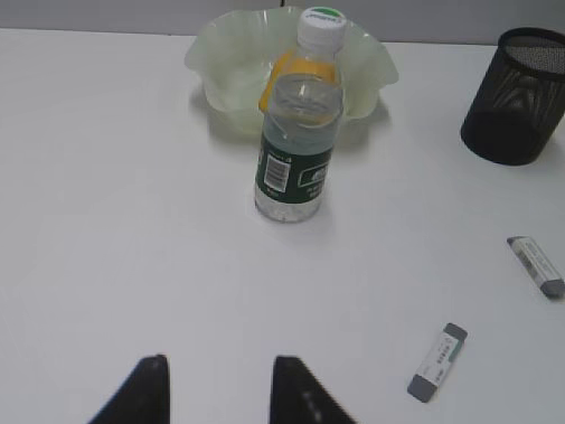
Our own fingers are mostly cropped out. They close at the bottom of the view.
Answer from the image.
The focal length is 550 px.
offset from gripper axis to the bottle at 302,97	Right by 6.4 cm, up by 3.5 cm
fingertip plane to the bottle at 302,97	30.9 cm
